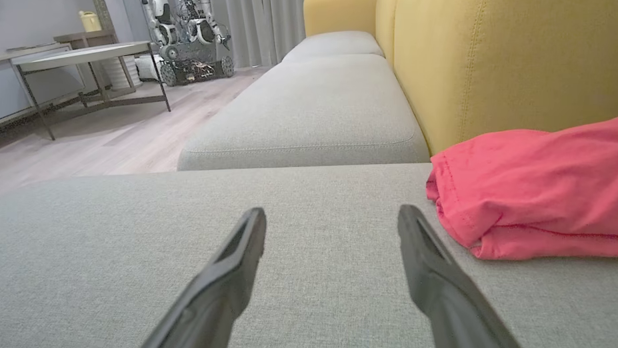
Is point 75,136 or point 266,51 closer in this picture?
point 75,136

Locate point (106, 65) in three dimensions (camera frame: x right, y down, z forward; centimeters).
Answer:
(-175.7, -94.0, 296.1)

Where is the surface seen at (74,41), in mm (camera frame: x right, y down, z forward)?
(-1825, -1035, 2653)

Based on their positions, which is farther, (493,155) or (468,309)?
(493,155)

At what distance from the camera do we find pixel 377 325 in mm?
235

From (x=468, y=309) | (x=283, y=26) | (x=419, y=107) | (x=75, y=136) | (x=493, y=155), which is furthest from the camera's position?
(x=283, y=26)

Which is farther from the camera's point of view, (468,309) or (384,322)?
(384,322)

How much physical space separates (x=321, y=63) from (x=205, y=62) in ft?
7.79

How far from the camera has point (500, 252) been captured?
26.7 centimetres

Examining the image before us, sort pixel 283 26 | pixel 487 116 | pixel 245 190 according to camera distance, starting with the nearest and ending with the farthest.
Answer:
pixel 245 190
pixel 487 116
pixel 283 26

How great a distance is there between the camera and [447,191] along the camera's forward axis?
1.065ft

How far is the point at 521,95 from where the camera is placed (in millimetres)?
527

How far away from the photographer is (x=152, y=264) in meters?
0.32

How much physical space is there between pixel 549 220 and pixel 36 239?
545mm

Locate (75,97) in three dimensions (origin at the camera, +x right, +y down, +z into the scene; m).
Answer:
(-1.794, -0.590, 2.610)

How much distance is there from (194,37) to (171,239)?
3436mm

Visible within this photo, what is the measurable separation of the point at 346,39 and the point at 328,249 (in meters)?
2.16

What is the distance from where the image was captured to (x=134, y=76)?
332.6 cm

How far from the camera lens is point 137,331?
0.26 metres

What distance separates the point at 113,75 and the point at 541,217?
352.0cm

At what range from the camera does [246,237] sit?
0.313 ft

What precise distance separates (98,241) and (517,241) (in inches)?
16.82

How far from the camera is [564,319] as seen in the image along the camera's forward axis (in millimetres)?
219
